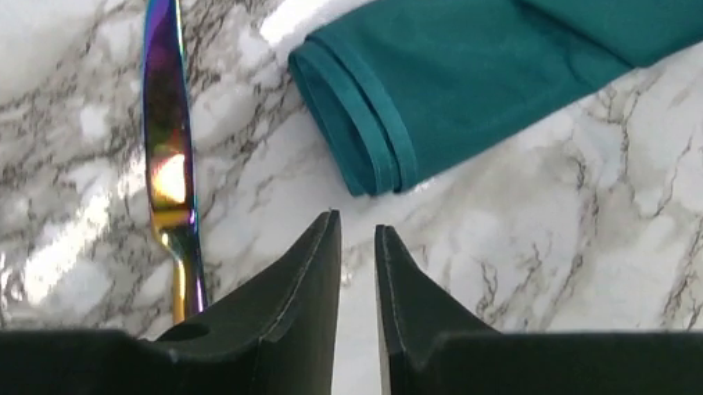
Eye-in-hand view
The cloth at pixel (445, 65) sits 0.119 m from the gripper's fingertips.
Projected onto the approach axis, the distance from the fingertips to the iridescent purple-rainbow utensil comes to 0.071 m.
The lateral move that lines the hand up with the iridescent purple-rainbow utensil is 0.082 m left.
